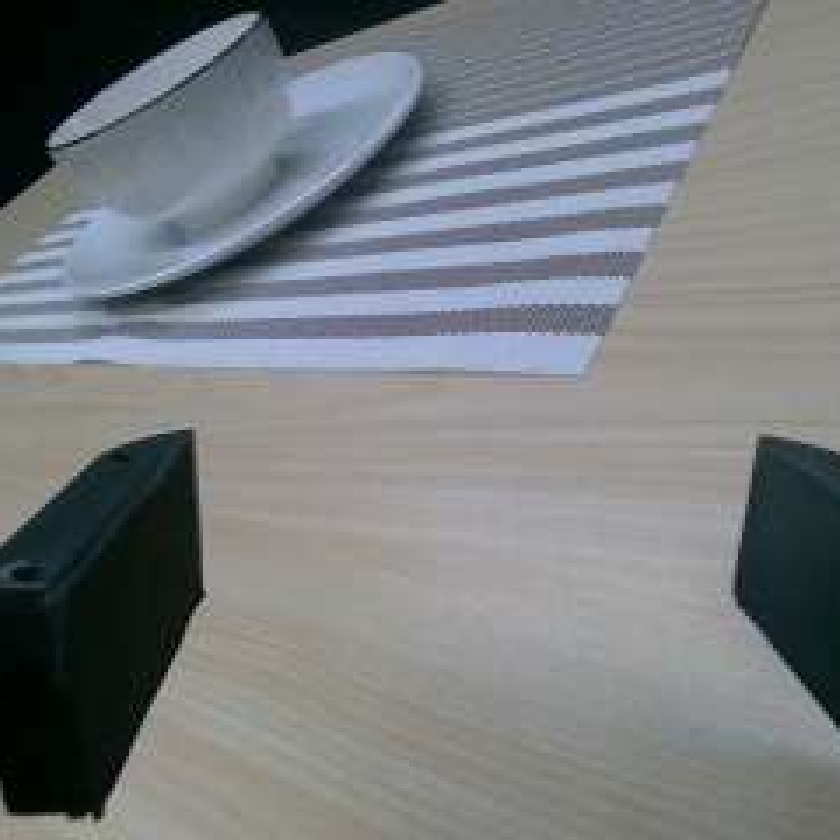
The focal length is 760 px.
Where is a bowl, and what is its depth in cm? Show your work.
Location: (166, 148)
Endpoints: (93, 198), (290, 77)
Span in pixels = √((290 - 93)² + (198 - 77)²) = 231 px
Physical span ≈ 10.1 cm
Distance = focal length · physical span / span in pixels = 760 · 10.1 / 231 = 33.2 cm
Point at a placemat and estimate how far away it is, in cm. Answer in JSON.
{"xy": [460, 267], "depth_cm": 24.3}
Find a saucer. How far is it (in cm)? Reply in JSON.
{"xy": [131, 253], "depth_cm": 38.0}
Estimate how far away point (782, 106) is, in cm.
22.6
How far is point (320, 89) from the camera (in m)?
0.421
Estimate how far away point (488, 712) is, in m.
0.132
